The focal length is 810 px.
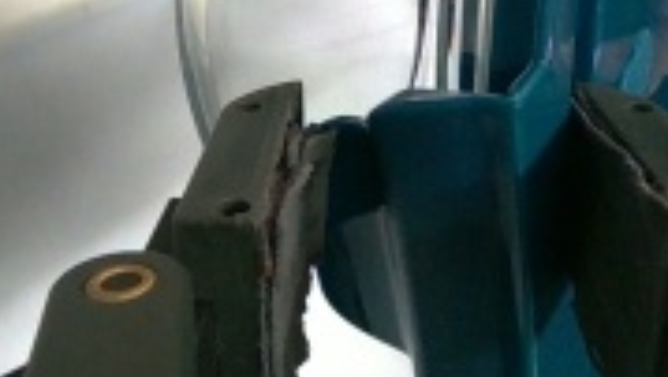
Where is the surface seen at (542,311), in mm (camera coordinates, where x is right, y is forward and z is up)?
(27, 105, -16)

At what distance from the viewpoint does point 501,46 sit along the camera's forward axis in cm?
10.0

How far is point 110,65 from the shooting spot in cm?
34.7

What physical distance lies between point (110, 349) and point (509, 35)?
0.061 metres

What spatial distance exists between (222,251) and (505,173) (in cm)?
3.6

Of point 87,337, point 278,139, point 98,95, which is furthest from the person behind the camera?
point 98,95

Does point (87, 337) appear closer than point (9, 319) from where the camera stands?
Yes

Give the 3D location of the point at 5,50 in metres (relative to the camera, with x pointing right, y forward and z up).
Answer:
(-0.128, 0.317, 0.054)

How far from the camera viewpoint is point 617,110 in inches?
3.80

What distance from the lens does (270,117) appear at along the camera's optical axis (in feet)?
0.323

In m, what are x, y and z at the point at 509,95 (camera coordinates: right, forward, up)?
(0.020, 0.091, 0.011)

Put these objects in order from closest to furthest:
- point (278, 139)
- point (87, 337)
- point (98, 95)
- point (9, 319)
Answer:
point (87, 337) < point (278, 139) < point (9, 319) < point (98, 95)

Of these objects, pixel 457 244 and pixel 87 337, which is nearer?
pixel 87 337

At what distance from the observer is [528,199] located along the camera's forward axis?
0.096m

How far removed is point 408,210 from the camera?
101 millimetres

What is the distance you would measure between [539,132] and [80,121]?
0.264 meters

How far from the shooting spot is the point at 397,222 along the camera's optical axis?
10.4 centimetres

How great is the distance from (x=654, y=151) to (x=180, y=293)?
5.1cm

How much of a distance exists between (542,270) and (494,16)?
0.106 feet

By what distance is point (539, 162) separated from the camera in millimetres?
97

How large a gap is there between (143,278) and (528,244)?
4.8cm

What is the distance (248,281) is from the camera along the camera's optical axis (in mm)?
77
